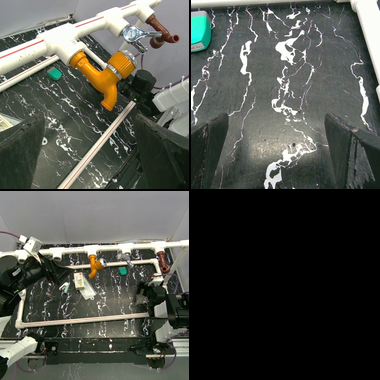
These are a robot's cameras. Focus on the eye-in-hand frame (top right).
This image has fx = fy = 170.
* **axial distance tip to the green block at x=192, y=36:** 0.110 meters
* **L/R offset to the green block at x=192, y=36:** 0.105 meters left
